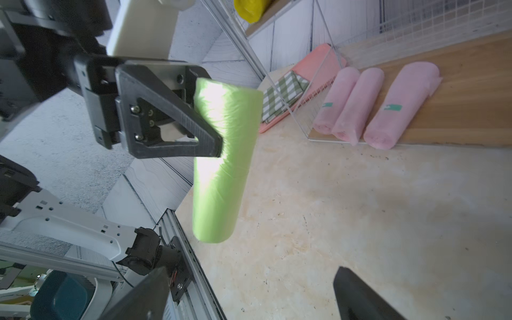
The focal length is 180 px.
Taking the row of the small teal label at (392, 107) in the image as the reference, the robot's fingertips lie below it.
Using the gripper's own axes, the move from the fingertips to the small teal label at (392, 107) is 19.8 cm to the right, 4.8 cm up and 20.7 cm forward.
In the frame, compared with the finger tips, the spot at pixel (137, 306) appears lower.
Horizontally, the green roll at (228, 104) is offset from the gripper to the left.
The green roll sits 11.4 cm from the camera.
